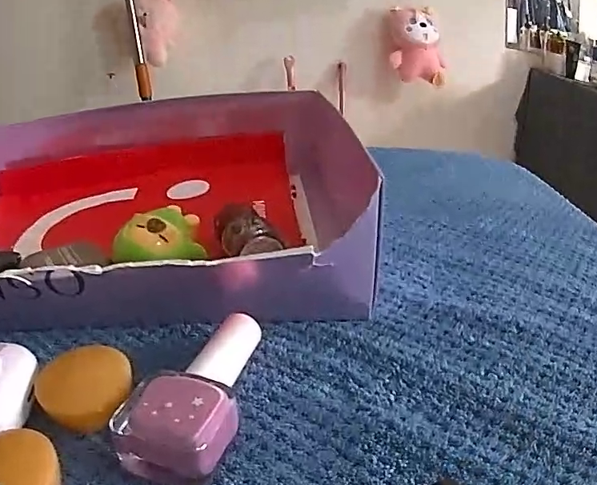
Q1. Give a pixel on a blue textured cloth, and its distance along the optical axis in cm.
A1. (533,390), 18 centimeters

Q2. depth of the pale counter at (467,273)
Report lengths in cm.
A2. I don't see a pale counter.

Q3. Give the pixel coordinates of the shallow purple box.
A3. (341,270)

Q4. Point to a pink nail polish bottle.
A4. (185,422)

